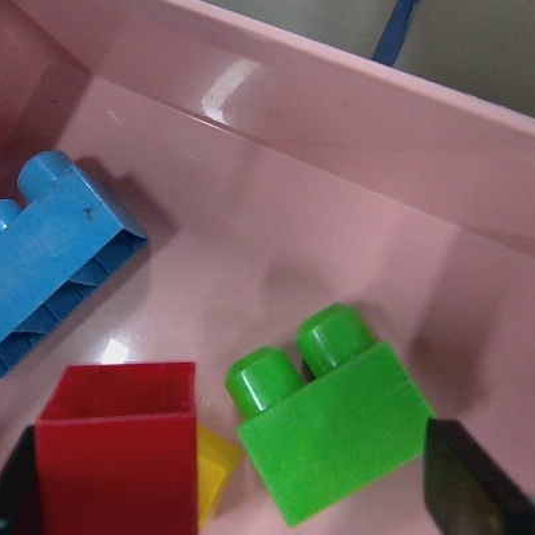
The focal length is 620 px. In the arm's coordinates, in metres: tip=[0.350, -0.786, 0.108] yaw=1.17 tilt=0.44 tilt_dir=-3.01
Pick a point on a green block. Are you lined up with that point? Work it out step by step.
Green block: at (325, 438)
Going straight down, the gripper lands at: (238, 437)
Offset right in the picture ≈ 0.019 m
Offset up in the picture ≈ -0.005 m
Picture right, in the arm's axes = (cos(yaw), sin(yaw)) = (cos(1.17), sin(1.17)) = (0.390, 0.921)
Picture up, in the arm's axes = (-sin(yaw), cos(yaw)) = (-0.921, 0.390)
Move = offset right * picture right + offset up * picture up = 0.019 * (0.390, 0.921) + (-0.005) * (-0.921, 0.390) = (0.012, 0.016) m
New position = tip + move = (0.350, -0.786) + (0.012, 0.016) = (0.362, -0.770) m
Length of the move = sqrt(0.012^2 + 0.016^2) = 0.02000 m
Lined up (within 0.02 m)? 0.02000 >= 0.02, so no
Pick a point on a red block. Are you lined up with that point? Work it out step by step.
Red block: at (117, 424)
Going straight down, the gripper lands at: (238, 437)
Offset right in the picture ≈ -0.017 m
Offset up in the picture ≈ 0.007 m
Picture right, in the arm's axes = (cos(yaw), sin(yaw)) = (cos(1.17), sin(1.17)) = (0.390, 0.921)
Picture up, in the arm's axes = (-sin(yaw), cos(yaw)) = (-0.921, 0.390)
Move = offset right * picture right + offset up * picture up = -0.017 * (0.390, 0.921) + 0.007 * (-0.921, 0.390) = (-0.013, -0.013) m
New position = tip + move = (0.350, -0.786) + (-0.013, -0.013) = (0.337, -0.799) m
Length of the move = sqrt((-0.013)^2 + (-0.013)^2) = 0.018 m
Lined up (within 0.02 m)? 0.018 < 0.02, so yes
